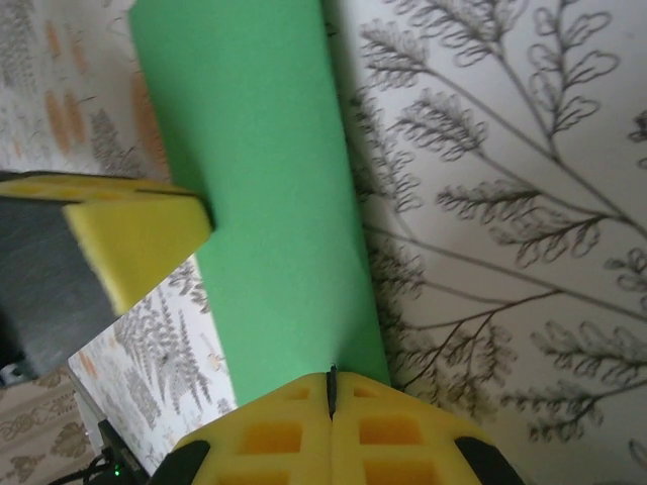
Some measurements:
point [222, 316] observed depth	15cm.
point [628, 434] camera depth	6cm.
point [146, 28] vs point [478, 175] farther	Point [146, 28].
